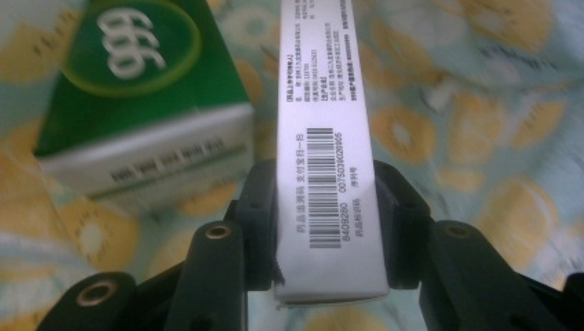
Along the viewing direction, how far away is the spot at (230, 115)? A rough figure will do.
116 mm.
how far away is the barcoded medicine box from the camera in this shot
A rough figure will do. Don't guess: give N/A if it isn't shown.
83 mm.
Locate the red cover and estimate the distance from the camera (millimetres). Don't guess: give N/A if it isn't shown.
N/A
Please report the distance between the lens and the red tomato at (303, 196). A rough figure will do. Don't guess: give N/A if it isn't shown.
N/A
